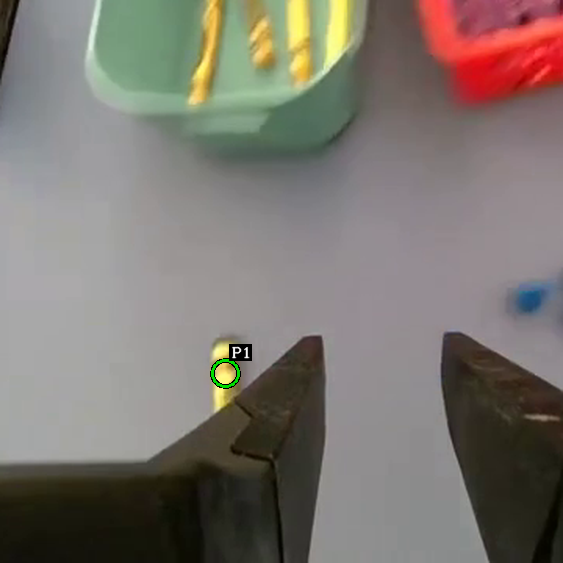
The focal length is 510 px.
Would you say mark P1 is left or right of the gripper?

Left

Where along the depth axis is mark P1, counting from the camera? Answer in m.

0.211 metres

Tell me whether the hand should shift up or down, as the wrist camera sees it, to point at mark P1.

Down

